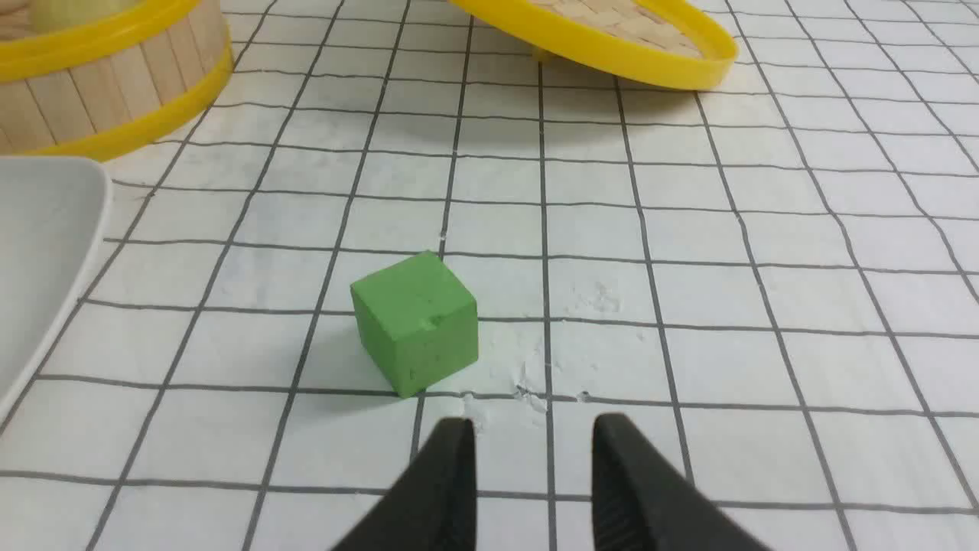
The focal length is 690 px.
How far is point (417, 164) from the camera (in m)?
0.376
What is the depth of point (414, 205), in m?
0.350
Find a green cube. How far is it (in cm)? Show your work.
Pixel: (416, 321)
Edges: (389, 266), (447, 376)
Apparent span = sqrt((447 - 389)^2 + (376 - 266)^2) = 124 px
Actual span ≈ 4.7 cm
Distance = focal length * actual span / apparent span = 690 * 4.7 / 124 = 26.2 cm
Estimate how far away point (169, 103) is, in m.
0.388
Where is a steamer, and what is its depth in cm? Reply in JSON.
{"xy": [92, 85], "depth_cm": 34.7}
